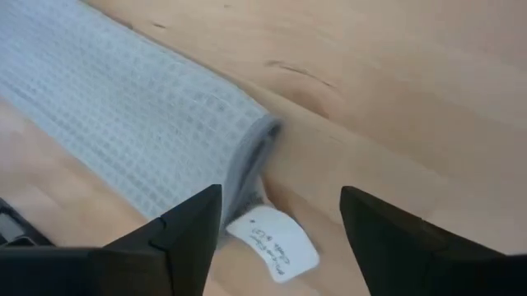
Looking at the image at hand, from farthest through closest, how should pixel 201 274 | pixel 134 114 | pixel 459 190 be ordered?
pixel 134 114 → pixel 459 190 → pixel 201 274

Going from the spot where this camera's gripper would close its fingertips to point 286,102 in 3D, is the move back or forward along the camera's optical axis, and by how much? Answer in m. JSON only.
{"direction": "forward", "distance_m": 0.028}

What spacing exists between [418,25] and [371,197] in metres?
0.072

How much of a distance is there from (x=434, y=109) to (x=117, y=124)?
0.631 ft

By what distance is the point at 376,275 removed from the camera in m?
0.081

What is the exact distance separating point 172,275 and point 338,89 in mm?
103

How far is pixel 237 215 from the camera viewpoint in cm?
16.3

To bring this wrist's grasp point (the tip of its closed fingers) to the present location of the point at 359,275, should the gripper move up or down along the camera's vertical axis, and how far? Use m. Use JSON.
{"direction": "down", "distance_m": 0.050}

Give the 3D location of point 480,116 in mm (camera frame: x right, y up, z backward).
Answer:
(87, 13, -105)

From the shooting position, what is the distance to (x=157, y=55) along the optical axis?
161 mm

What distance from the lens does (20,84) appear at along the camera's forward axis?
229mm

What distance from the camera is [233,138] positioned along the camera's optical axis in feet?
0.470

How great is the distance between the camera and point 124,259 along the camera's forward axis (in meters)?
0.040

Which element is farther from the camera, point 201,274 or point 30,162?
point 30,162

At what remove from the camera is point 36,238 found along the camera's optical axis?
27.8 cm

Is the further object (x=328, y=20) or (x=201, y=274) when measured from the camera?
(x=328, y=20)

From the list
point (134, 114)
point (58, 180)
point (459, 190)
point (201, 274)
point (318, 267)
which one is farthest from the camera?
point (58, 180)

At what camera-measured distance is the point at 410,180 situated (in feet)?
0.397

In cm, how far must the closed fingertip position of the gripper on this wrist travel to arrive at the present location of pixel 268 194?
4.7

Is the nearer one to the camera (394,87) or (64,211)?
(394,87)

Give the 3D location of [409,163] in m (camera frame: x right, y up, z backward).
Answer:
(0.066, -0.007, -0.119)

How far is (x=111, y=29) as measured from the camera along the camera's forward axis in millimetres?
172

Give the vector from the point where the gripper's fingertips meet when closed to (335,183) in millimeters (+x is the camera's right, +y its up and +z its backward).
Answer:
(27, 1, -27)

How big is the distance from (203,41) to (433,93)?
0.116m

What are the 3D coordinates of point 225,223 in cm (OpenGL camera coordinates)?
(-2.2, -4.5, -16.2)

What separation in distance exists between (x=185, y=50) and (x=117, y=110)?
2.80 inches

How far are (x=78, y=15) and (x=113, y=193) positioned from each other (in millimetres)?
133
